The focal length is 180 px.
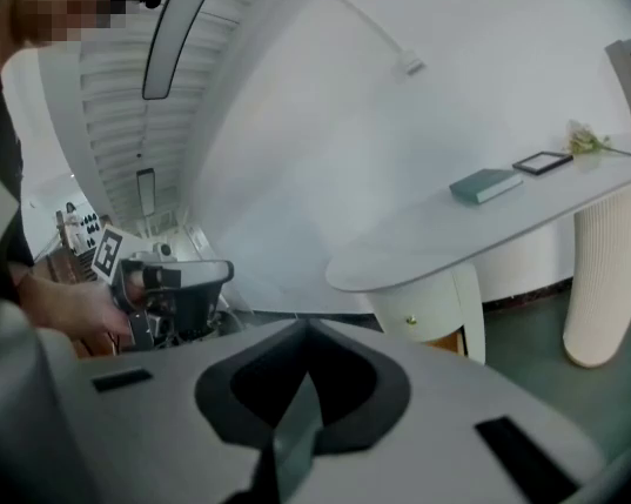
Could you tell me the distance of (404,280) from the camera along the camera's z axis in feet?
1.164

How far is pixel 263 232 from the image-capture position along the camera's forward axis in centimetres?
161.0

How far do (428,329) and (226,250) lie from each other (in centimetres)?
247.7

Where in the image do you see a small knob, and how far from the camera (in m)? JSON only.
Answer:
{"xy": [411, 317], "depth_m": 0.449}

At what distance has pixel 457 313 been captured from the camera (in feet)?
1.399

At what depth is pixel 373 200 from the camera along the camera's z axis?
0.912 m

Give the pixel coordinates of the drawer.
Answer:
(449, 341)

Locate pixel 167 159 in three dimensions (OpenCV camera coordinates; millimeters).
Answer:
(-2050, -1240, 1775)

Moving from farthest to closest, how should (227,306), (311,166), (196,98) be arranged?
(227,306) > (196,98) > (311,166)

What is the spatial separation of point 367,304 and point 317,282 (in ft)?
1.459

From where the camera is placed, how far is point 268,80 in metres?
0.826

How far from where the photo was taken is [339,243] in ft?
3.901

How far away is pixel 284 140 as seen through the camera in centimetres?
100.9

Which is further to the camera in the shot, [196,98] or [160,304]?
[196,98]

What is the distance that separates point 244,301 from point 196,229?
1524 millimetres

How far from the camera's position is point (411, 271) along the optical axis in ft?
1.198

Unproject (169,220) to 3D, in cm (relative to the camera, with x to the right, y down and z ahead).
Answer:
(-333.9, -65.5, 328.1)

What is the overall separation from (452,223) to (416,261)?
0.180m

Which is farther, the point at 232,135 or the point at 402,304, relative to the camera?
the point at 232,135
